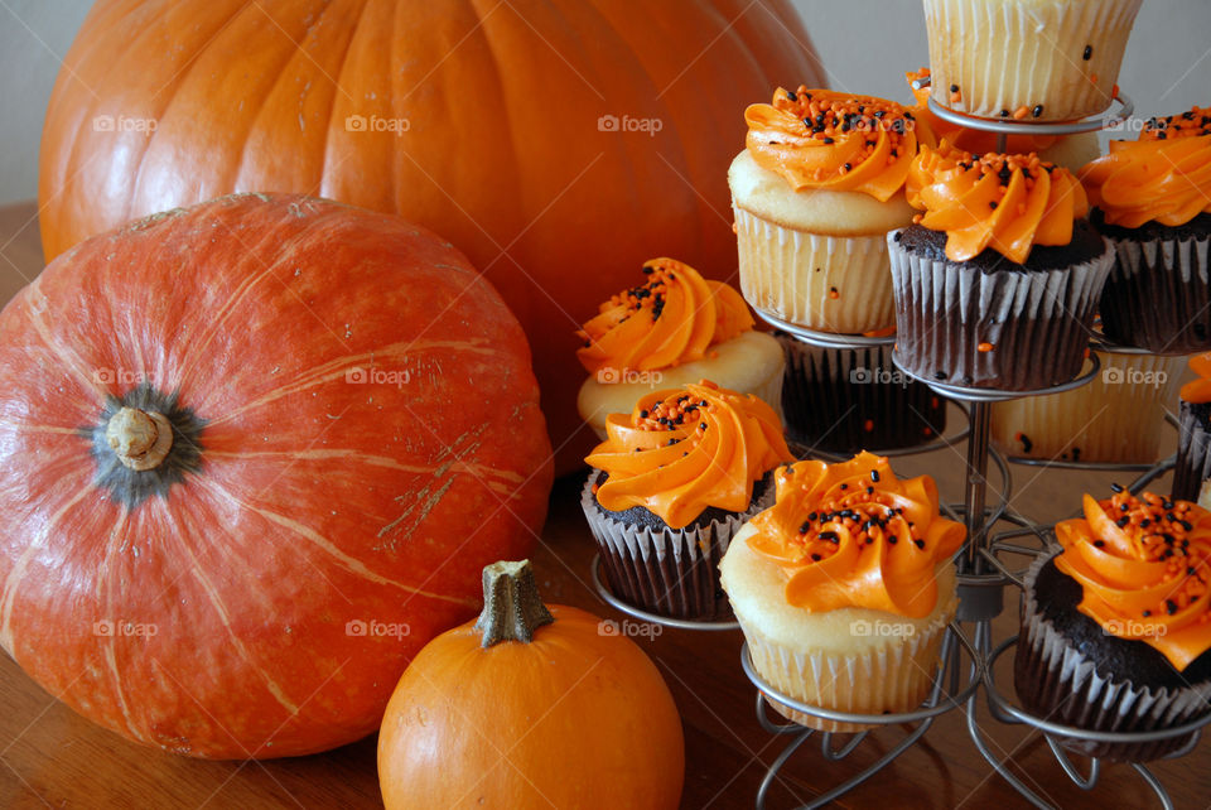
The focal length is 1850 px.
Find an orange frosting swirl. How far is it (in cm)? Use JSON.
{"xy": [857, 538], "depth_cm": 55.7}
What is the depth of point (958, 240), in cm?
56.1
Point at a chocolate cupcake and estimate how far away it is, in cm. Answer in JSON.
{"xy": [994, 271], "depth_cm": 56.0}
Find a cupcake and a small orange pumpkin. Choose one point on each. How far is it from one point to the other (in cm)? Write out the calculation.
Cupcake: at (847, 587), depth ~ 55.6 cm
Small orange pumpkin: at (530, 712), depth ~ 57.1 cm
Difference in the image plane ~ 10.4 cm
Depth difference = 57.1 - 55.6 = 1.5 cm
Straight-line distance = sqrt(difference in the image plane**2 + depth difference**2) = sqrt(10.4**2 + 1.5**2) = 10.5 cm
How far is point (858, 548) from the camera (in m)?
0.56
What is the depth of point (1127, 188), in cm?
58.4
